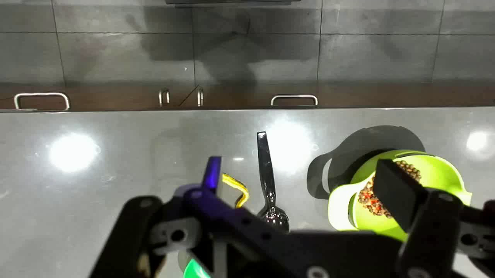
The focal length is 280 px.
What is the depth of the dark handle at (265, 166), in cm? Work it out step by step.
Actual span ≈ 14.7 cm
Endpoints: (261, 132), (270, 207)
Span in pixels = √((270 - 261)² + (207 - 132)²) = 76 px
Depth = focal length × actual span / span in pixels = 280 × 14.7 / 76 = 54.2 cm
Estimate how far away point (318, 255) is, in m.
0.076
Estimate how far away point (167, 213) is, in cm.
11.0
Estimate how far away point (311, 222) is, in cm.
56.2
